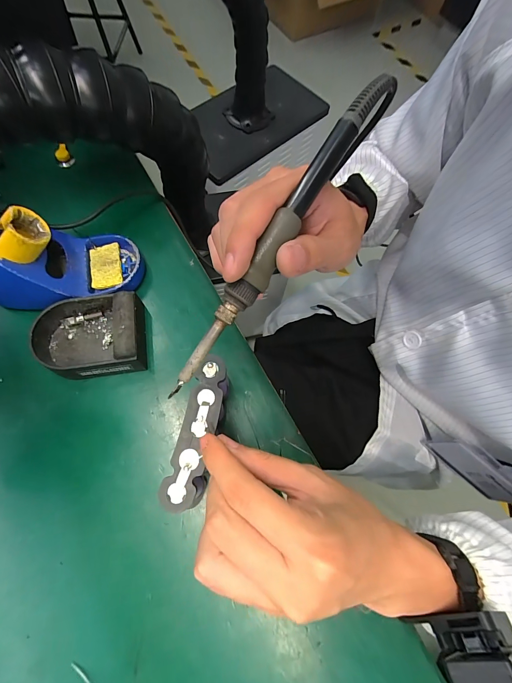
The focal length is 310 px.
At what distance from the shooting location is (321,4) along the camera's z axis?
174.6 cm

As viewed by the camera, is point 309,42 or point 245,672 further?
point 309,42

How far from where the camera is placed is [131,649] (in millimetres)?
224

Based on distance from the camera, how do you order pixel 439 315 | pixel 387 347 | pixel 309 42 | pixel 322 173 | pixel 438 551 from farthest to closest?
pixel 309 42, pixel 387 347, pixel 439 315, pixel 438 551, pixel 322 173

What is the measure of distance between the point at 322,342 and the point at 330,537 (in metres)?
0.312

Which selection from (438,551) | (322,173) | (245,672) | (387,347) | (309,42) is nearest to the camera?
(322,173)

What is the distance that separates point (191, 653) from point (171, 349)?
25.0 centimetres

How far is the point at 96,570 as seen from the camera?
24.0cm

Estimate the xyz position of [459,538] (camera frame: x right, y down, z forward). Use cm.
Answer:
(15.1, 14.7, 23.0)

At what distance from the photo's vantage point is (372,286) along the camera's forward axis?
45.7cm

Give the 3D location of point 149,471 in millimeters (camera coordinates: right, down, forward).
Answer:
(-97, 119, 270)

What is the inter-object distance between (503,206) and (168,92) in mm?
369

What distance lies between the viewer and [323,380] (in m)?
0.396

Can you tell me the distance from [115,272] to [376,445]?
0.359 meters

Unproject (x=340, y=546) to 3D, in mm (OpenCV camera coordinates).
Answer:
(39, 97, 143)

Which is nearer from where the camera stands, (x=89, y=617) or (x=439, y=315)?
(x=89, y=617)

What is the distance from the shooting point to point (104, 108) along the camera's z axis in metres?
0.305

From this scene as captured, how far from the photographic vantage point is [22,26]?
0.474 metres

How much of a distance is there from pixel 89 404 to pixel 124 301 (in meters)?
0.106

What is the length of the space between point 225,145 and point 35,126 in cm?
69.8

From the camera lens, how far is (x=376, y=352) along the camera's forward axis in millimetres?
371

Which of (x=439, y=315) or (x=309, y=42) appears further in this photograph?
(x=309, y=42)

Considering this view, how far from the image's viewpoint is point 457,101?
0.255 metres
